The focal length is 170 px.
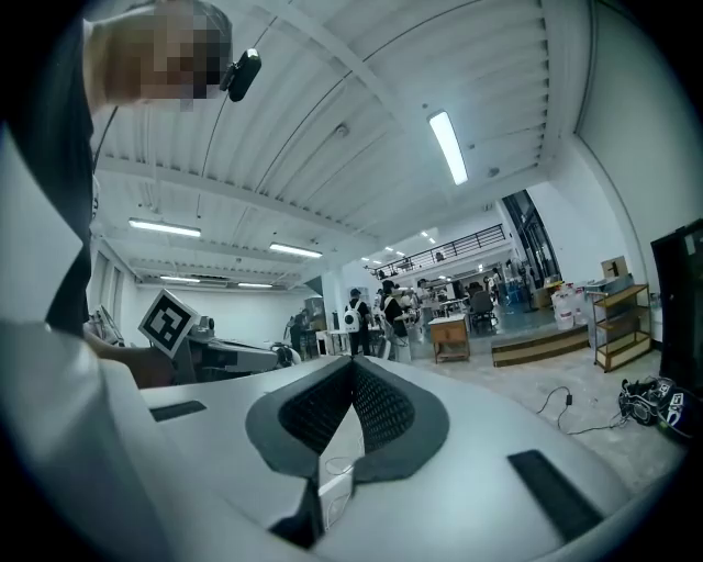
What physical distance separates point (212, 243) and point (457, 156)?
4.517 meters

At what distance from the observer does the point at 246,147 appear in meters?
1.315

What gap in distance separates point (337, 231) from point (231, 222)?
1963 millimetres

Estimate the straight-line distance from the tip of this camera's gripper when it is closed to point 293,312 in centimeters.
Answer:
579.7

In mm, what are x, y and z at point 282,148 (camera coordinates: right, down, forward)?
(-744, -1364, 1459)

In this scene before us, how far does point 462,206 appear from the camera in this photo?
269.1 cm

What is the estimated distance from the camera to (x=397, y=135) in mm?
1478

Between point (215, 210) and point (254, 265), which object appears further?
point (254, 265)

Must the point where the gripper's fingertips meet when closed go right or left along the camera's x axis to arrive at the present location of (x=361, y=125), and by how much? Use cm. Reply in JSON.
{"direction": "right", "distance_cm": 10.9}

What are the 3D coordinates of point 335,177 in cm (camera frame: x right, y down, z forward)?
(-21.7, -130.4, 201.9)

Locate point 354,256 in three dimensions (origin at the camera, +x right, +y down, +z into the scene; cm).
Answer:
(6.5, -51.5, 452.7)

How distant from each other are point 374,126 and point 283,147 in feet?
3.192

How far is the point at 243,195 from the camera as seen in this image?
183.0 cm

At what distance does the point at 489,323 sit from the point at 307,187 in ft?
15.209

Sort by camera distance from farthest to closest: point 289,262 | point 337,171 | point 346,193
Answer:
point 289,262
point 346,193
point 337,171

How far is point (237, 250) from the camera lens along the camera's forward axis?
339.8 cm

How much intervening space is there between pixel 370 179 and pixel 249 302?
5.119 metres

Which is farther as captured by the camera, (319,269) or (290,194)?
(319,269)

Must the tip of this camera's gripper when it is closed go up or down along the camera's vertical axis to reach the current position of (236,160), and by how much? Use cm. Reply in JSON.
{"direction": "up", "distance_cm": 134.4}

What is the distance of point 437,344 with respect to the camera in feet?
9.111

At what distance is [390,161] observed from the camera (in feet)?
6.081

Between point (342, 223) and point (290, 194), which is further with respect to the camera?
point (342, 223)

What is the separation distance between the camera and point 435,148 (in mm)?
1650

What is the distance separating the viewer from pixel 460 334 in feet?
7.808

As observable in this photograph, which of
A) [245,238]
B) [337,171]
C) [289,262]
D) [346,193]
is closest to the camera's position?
[337,171]

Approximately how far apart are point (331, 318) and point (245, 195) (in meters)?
3.887

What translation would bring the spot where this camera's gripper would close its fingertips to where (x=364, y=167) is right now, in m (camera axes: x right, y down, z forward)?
(0.164, -1.434, 1.801)
